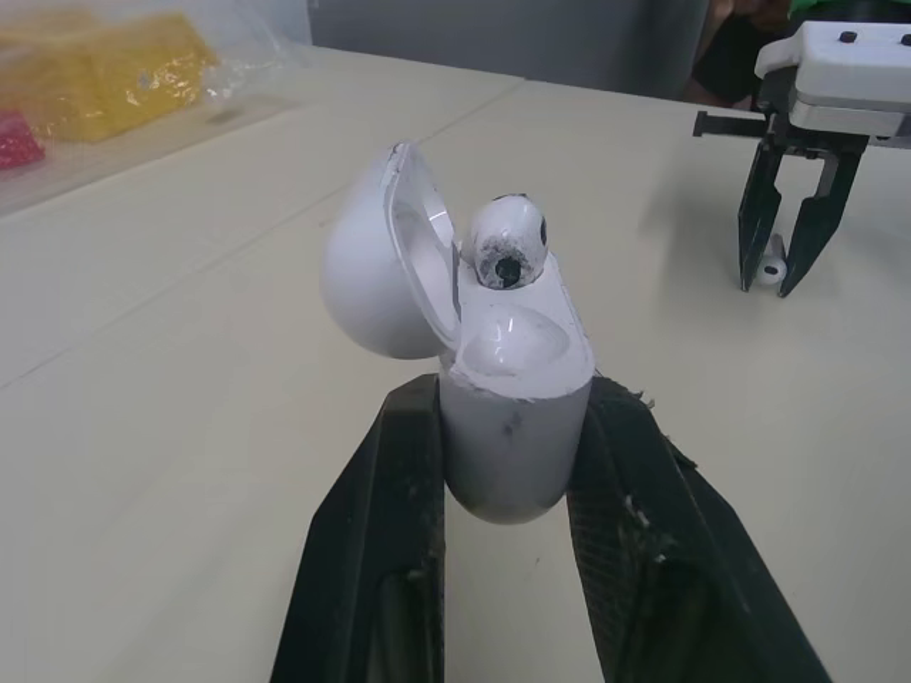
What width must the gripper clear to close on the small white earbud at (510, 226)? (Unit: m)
0.011 meters.
